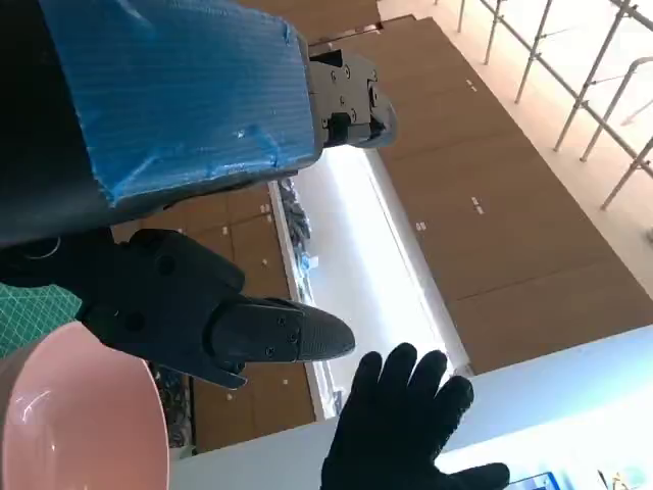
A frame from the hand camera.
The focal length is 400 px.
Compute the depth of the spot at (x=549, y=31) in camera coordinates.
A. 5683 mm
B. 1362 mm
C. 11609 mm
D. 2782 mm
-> D
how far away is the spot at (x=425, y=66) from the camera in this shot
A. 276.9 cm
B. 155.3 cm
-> A
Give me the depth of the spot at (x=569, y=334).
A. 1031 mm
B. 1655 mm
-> B
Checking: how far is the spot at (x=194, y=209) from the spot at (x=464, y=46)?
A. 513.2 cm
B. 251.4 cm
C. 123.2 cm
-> B
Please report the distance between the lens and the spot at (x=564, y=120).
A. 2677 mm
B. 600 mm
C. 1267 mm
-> A
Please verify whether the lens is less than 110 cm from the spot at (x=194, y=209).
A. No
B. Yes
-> A
